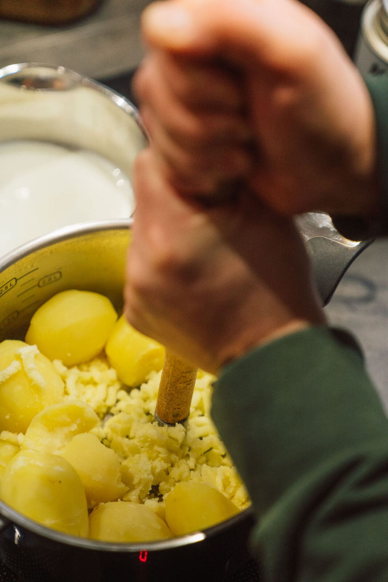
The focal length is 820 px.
> Is the pot handle at (331, 262) set back farther from the camera than the point at (360, 173)? Answer yes or no.
yes
> Is the point at (252, 418) set back farther from the camera than the point at (195, 436)? Answer yes or no.
no
> Quick one: depth of the boiled potato at (72, 326)?
That's 628 millimetres.
> From this vantage point, how far off is the point at (186, 437)?
Maybe 605 millimetres.
